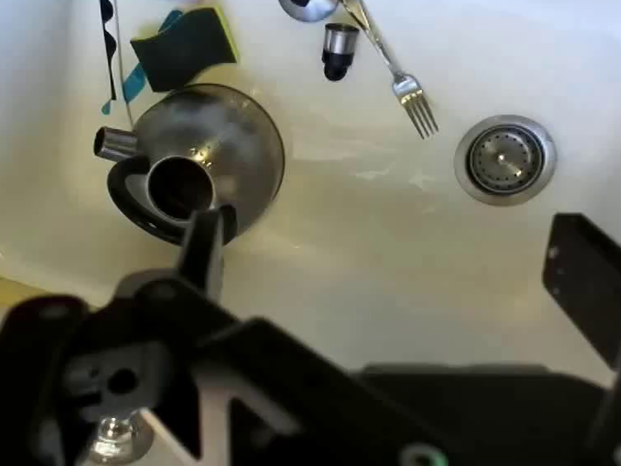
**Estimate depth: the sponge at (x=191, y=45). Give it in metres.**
0.712 metres.

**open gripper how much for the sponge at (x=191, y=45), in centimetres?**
6.5 centimetres.

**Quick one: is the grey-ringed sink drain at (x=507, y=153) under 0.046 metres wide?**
No.

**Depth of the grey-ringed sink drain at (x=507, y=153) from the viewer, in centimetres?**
70.8 centimetres.

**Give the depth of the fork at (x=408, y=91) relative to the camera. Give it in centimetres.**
69.2 centimetres.

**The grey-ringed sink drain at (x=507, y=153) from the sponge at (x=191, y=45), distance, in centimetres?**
39.0 centimetres.

